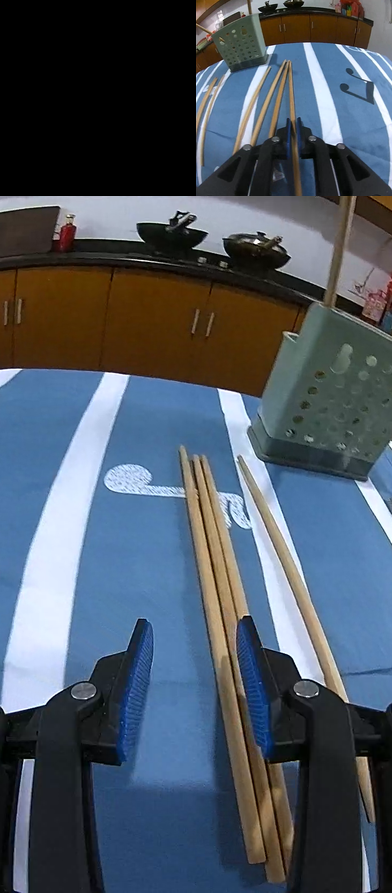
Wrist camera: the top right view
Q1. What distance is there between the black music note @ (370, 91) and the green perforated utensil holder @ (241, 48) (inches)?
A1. 12.7 in

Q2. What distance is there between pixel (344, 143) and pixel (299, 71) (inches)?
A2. 6.4 in

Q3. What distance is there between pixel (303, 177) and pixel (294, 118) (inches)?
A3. 3.4 in

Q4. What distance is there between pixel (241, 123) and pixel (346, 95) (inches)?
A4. 7.6 in

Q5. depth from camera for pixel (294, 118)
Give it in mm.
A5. 132 mm

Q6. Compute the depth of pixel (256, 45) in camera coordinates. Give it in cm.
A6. 18.8 cm

